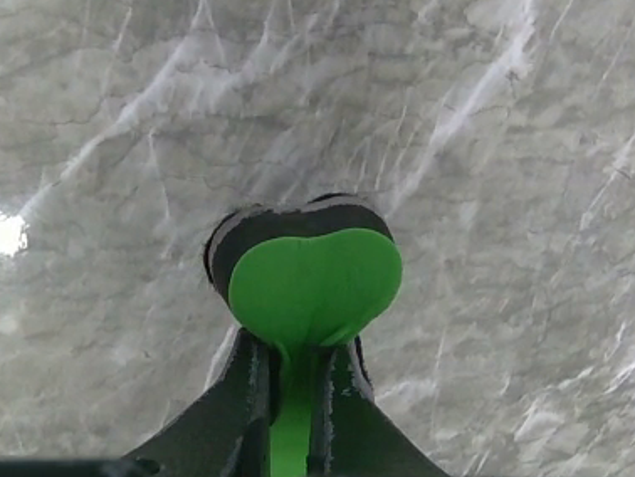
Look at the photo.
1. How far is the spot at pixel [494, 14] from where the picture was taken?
Roughly 22 cm
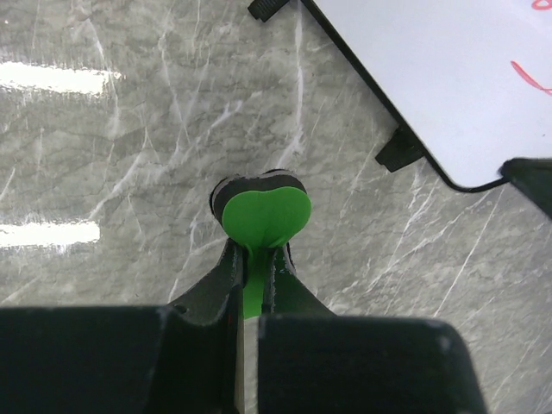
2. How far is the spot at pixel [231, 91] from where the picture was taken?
Roughly 22 cm
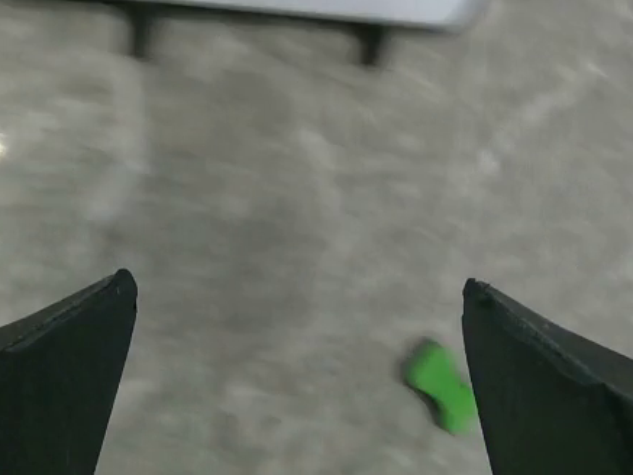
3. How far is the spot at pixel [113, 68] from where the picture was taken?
Roughly 31 cm
